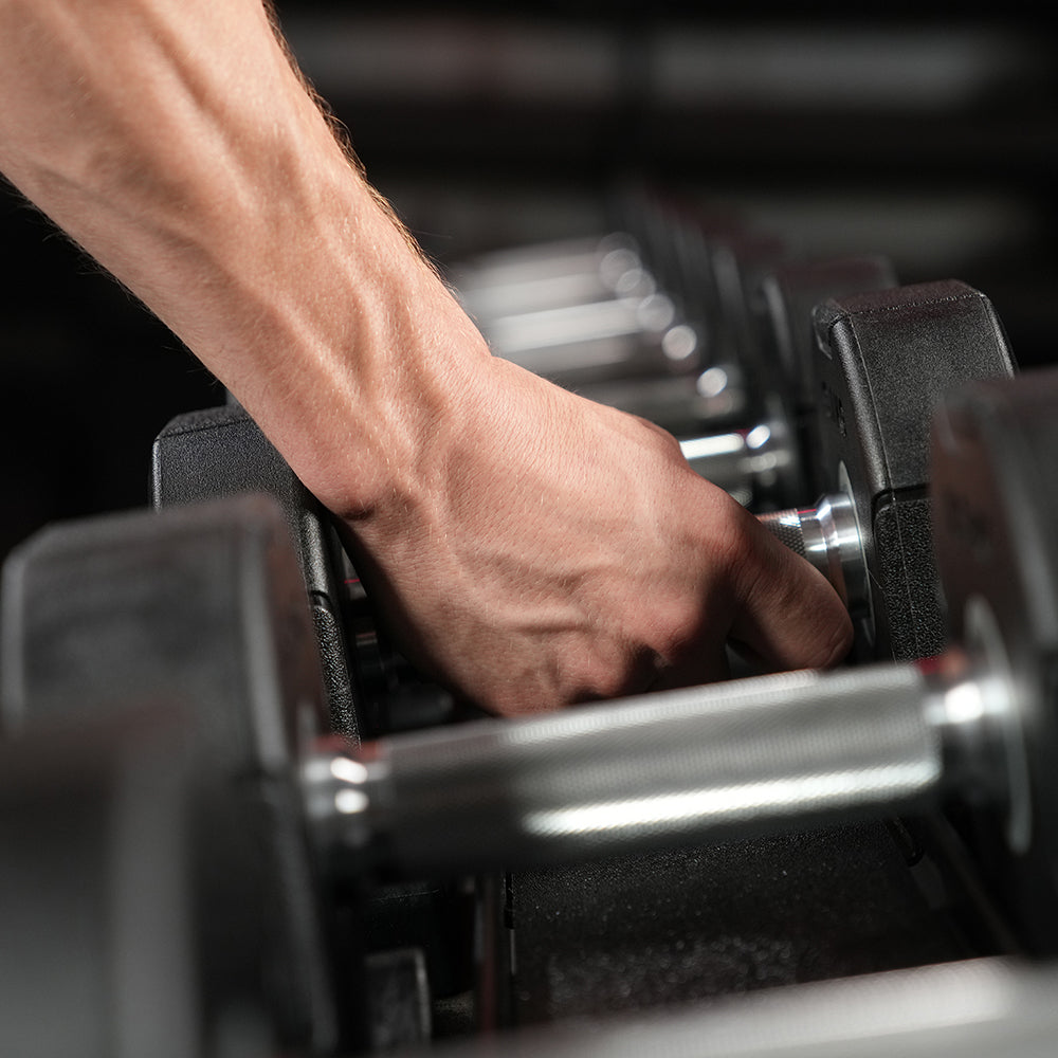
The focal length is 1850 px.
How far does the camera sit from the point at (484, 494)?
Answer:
about 47.6cm
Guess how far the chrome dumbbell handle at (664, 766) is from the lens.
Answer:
about 35.3cm
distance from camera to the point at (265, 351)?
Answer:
about 44.8cm
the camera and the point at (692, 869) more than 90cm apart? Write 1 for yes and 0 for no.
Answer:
0
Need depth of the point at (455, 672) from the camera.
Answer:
about 49.2cm
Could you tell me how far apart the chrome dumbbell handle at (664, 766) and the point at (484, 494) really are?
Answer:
about 14.0cm
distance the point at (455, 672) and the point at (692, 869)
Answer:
about 9.9cm
